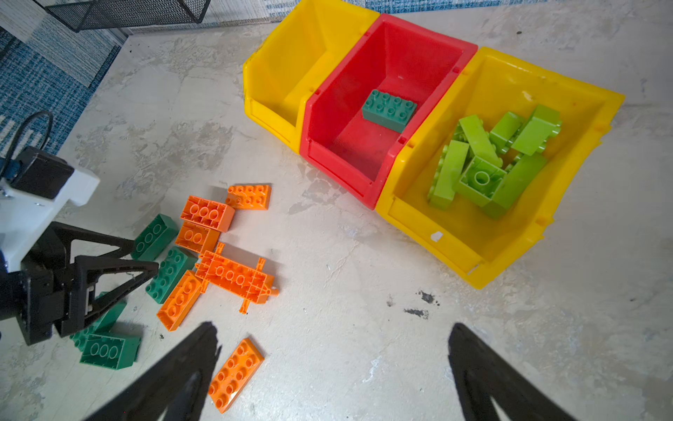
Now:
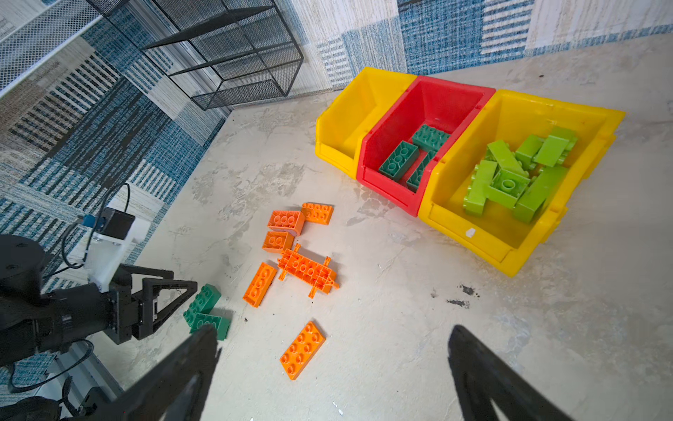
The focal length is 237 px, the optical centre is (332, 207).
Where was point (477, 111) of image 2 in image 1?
[455, 75]
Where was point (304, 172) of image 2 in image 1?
[233, 136]
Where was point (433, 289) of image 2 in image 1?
[390, 296]
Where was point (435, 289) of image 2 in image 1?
[391, 296]
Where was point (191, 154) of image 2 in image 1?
[71, 98]
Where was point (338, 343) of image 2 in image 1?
[280, 363]
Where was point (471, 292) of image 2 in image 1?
[431, 299]
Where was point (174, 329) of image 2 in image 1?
[62, 352]
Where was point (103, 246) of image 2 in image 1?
moved
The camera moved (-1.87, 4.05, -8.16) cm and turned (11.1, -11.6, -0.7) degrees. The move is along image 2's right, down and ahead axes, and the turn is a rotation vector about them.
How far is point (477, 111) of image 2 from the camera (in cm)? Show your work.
Same point in image 1: (455, 75)
Lens distortion: small, but non-square pixels can throw off triangulation
Depth by eye ≈ 30.1 cm
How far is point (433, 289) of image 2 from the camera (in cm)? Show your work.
Same point in image 1: (390, 296)
Lens distortion: small
Corrected for the turn = (390, 296) rotated by (-11.1, 11.6, 0.7) degrees = (452, 365)
Disparity in y = 365 - 289 = 76 px
Pixels from centre = 365 - 207 = 158 px
Depth = (focal length * move down - pixels from centre * move ahead) / disparity = (237 * 4.05 - 158 * (-8.16)) / 76 = (959.85 - (-1289.28)) / 76 = 2249.13 / 76 = 29.6 cm
